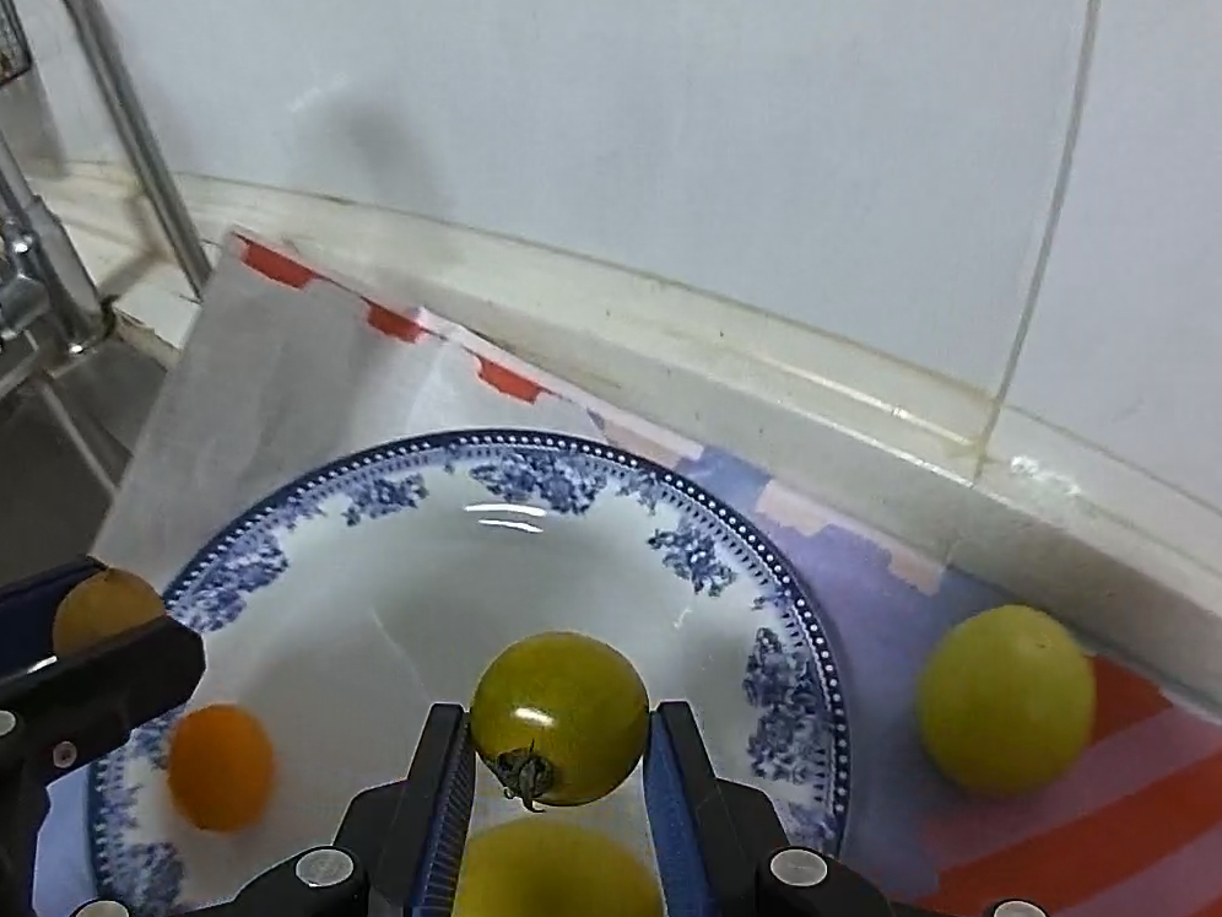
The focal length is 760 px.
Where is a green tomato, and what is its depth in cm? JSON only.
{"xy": [561, 718], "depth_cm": 10.7}
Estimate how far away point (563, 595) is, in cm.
22.3
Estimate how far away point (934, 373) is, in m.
0.185
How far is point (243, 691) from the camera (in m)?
0.216
